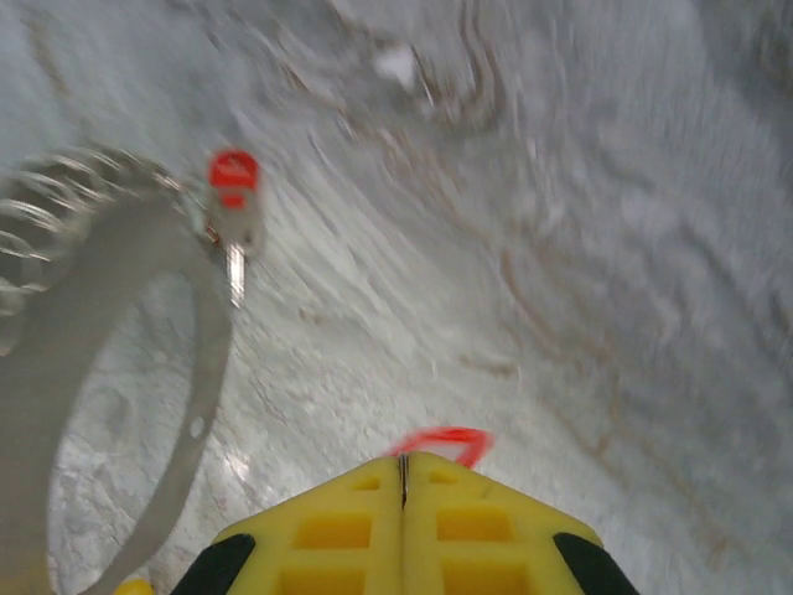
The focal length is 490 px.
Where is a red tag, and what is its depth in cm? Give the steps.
Location: (472, 443)
Edge pixels: (405, 438), (487, 451)
Size in the image = √((487 - 405)² + (451 - 438)²) = 83 px
Actual size ≈ 3.4 cm
Depth = focal length · actual size / size in the image = 490 · 3.4 / 83 = 20.1 cm
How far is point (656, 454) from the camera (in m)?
0.184
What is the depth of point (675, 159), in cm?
20.2
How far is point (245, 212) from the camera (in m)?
0.231
